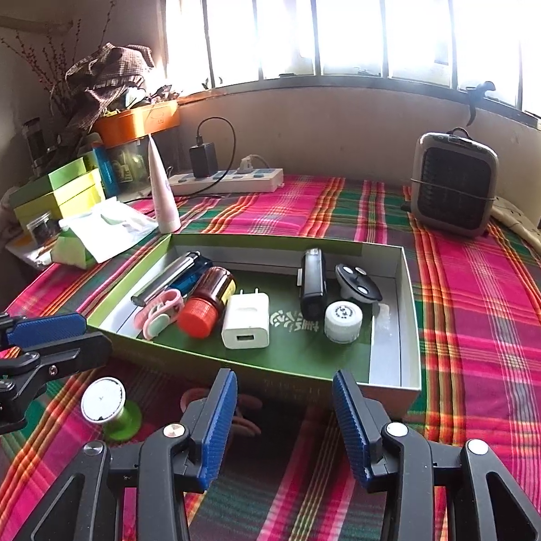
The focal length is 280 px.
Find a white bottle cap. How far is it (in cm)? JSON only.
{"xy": [343, 317], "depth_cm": 19.5}
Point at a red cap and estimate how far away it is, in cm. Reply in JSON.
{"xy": [196, 319], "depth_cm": 19.6}
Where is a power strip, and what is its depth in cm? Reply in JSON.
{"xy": [262, 179], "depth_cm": 45.1}
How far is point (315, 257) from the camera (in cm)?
23.8
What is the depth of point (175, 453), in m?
0.069
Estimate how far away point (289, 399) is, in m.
0.163
